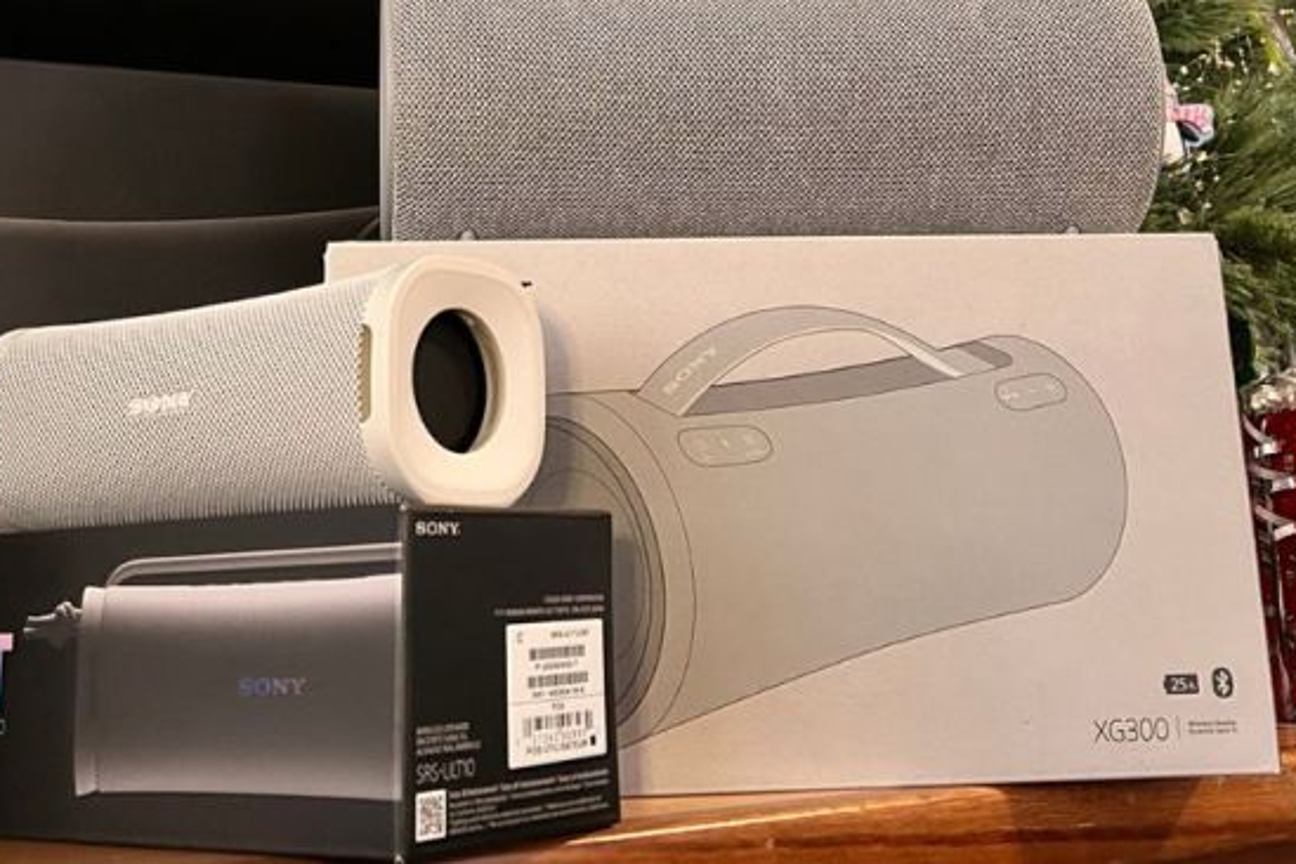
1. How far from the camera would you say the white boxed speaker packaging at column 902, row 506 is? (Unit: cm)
~78.3 cm.
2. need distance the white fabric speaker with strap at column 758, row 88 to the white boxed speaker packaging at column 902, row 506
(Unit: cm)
~16.9 cm.
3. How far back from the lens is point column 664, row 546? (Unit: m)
~0.784 m.
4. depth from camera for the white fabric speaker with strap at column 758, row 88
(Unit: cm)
~82.9 cm.
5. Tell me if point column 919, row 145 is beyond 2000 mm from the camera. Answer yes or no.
No.
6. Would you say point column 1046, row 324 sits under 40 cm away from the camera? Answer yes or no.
No.
